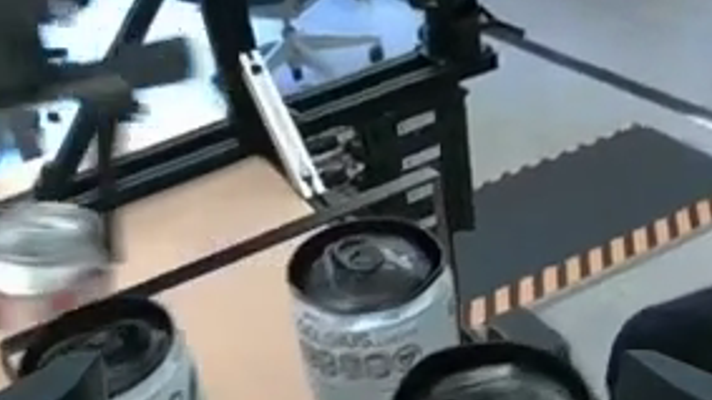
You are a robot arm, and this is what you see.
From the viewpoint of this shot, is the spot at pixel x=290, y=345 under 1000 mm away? Yes.
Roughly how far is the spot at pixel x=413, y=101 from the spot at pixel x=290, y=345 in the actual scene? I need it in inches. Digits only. 15.6
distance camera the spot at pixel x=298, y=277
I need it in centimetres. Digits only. 28.1
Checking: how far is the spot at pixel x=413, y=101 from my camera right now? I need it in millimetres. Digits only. 907
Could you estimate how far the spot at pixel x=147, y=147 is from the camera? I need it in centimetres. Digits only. 86.5
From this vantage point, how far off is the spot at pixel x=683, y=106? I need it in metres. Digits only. 2.618
